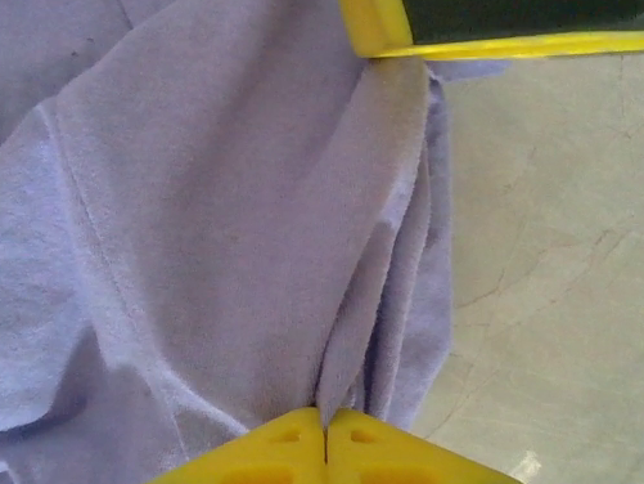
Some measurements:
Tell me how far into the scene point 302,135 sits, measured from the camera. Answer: Approximately 11.6 cm.
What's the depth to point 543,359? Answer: Approximately 18.3 cm.
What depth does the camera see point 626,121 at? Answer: Approximately 22.3 cm.
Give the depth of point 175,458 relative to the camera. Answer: Approximately 11.0 cm.
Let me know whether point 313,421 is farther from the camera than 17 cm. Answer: No.
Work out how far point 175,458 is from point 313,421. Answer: Approximately 4.4 cm.
